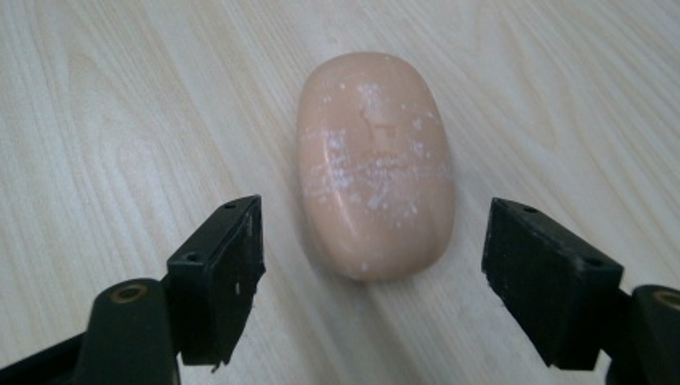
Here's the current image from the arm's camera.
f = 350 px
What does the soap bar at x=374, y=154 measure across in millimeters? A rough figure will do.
For the soap bar at x=374, y=154, the width is 58 mm.
